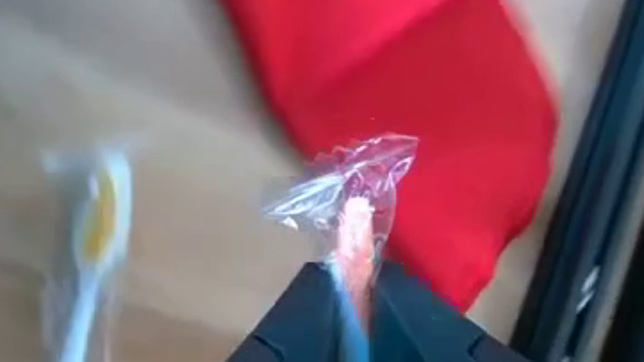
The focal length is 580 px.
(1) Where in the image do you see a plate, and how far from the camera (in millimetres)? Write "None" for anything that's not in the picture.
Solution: None
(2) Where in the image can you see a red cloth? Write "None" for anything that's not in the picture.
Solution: (405, 59)
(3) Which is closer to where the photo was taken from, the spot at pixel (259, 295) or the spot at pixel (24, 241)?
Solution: the spot at pixel (24, 241)
